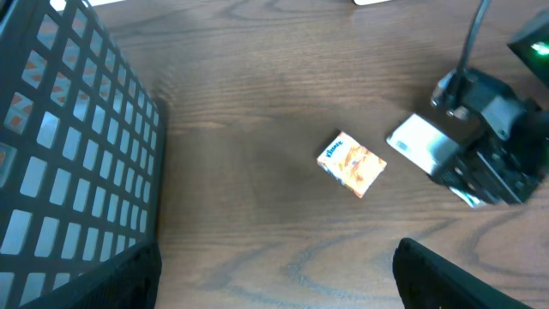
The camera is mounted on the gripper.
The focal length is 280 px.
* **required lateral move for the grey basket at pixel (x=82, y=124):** left
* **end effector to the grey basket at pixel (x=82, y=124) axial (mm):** 154
